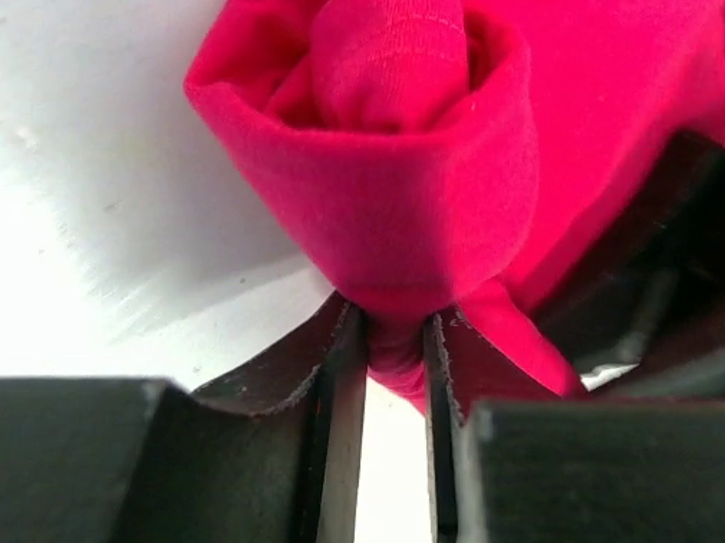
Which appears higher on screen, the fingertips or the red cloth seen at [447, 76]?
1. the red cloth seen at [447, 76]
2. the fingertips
1. the red cloth seen at [447, 76]
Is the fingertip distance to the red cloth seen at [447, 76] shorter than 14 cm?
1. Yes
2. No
1. Yes
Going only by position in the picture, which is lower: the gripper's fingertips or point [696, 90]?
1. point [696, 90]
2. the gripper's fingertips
2. the gripper's fingertips
